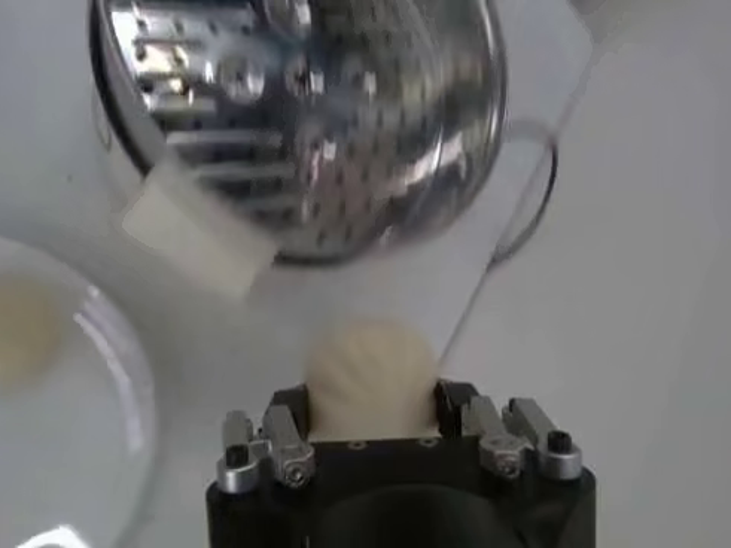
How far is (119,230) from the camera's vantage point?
0.445 m

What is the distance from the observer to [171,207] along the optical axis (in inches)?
11.16

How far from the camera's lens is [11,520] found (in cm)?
38.2

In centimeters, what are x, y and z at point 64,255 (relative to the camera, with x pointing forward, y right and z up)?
(41.9, -26.3, 1.6)

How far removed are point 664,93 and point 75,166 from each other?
709 mm

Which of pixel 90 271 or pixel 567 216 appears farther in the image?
pixel 567 216

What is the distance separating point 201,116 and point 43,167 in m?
0.183

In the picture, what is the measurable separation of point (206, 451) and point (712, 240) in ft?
2.366

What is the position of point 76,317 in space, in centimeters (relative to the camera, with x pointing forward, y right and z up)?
(40.7, -24.7, -3.7)

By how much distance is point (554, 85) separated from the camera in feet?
2.522

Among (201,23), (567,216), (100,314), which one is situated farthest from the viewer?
(567,216)

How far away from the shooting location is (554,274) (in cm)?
59.9

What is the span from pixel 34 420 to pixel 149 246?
0.765 feet

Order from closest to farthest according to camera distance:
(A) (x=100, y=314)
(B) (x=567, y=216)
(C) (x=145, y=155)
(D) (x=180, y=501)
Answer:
(C) (x=145, y=155) → (A) (x=100, y=314) → (D) (x=180, y=501) → (B) (x=567, y=216)

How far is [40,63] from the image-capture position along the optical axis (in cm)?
41.8

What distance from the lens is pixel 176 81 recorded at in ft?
1.080

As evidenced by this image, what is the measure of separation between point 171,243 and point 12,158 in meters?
0.231

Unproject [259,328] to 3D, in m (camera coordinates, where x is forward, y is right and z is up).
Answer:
(0.511, -0.111, -0.057)

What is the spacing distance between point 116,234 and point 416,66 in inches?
12.15

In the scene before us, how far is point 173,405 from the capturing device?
0.460m

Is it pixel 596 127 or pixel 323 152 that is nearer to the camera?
pixel 323 152

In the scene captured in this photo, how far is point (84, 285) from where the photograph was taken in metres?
0.406

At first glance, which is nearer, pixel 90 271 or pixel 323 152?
pixel 323 152
